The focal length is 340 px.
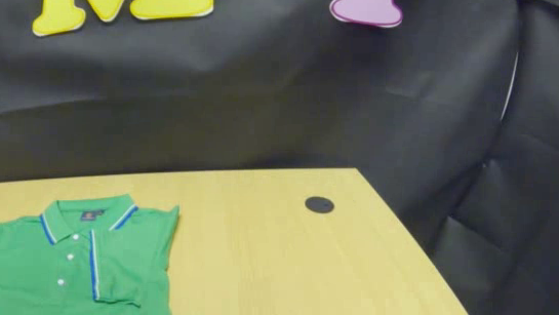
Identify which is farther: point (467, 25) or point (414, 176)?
point (414, 176)

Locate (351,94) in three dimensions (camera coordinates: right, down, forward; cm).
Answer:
(14.8, -14.9, 66.2)

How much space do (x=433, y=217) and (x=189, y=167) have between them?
669 mm

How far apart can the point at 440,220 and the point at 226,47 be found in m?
0.755

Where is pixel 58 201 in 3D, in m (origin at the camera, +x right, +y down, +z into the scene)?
(-0.410, 0.077, 0.515)

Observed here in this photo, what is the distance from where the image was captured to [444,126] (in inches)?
28.37

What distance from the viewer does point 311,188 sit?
65.9cm

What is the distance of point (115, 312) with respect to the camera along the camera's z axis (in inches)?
12.29

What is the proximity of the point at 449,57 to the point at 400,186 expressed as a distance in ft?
1.231

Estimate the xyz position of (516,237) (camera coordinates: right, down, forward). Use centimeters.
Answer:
(61.1, 18.7, 66.1)

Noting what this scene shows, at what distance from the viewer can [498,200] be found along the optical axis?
0.716 metres

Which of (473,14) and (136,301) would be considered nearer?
(136,301)

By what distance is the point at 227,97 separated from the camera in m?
0.621

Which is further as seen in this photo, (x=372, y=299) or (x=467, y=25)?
(x=467, y=25)

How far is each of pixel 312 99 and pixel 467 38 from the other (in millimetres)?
409

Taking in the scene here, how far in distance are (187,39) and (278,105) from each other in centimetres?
22.6

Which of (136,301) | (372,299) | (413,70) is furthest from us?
(413,70)

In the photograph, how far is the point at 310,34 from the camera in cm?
59.0

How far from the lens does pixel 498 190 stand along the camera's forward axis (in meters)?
0.716

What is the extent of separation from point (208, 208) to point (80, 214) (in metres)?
0.231

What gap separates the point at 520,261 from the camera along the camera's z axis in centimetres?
64.0

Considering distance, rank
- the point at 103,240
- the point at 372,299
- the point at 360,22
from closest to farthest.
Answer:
1. the point at 372,299
2. the point at 103,240
3. the point at 360,22

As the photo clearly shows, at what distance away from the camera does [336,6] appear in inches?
22.30
